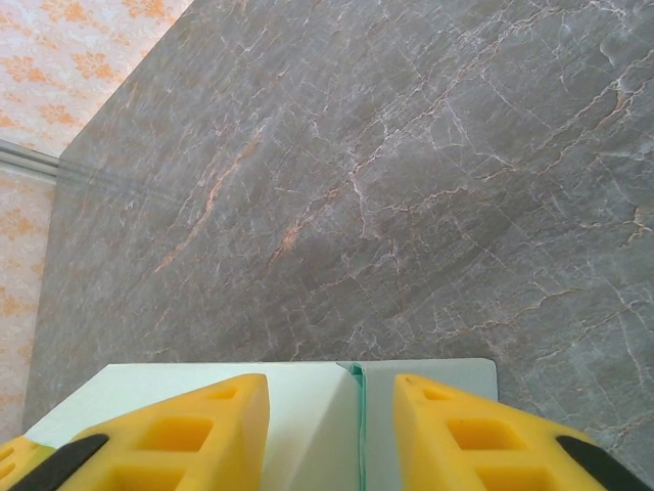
distance from the point at (560, 29) to the point at (113, 125), in cm? Digits only.
55.6
What's the distance to the point at (560, 29) from the camera position, in cm? Digits only.
18.7
Is the point at (113, 125) in front of the point at (281, 383), as seen from the camera?
No
Tell me which of the point at (203, 214) and the point at (67, 226) is more distant from the lens.
point at (67, 226)
Depth-wise, which is further back, the point at (191, 380) or the point at (100, 473)?
point at (191, 380)
